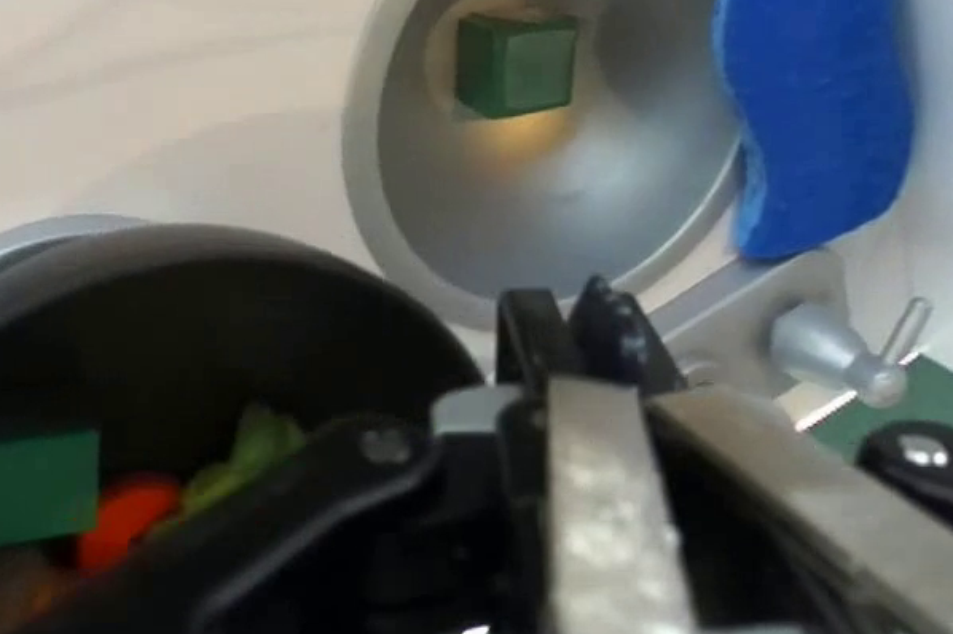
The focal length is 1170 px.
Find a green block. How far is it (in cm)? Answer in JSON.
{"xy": [513, 66], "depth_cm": 40.8}
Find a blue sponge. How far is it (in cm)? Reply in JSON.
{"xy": [816, 83], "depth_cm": 38.8}
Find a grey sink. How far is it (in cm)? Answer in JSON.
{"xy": [564, 187], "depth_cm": 43.4}
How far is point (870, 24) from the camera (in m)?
0.387
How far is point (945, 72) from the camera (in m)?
0.401
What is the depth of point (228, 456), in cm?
29.9
